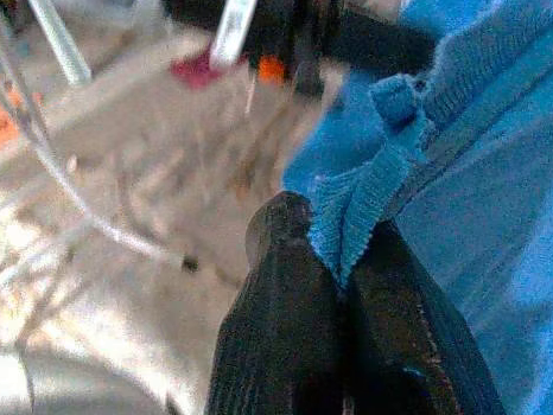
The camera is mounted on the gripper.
Compared with pixel column 470, row 364, pixel column 246, row 186 is farther from the lens by 44.1 in.
Compared with pixel column 474, row 151, pixel column 522, row 261 is farther from the lens by 0.9 in.
Compared with pixel column 526, row 115, pixel column 163, row 177 is farther from the lens by 46.0 in.
The camera is separated from pixel column 14, row 283 by 43.1 in.
The distance of pixel column 526, row 115 from pixel column 14, row 283 is about 47.3 in.
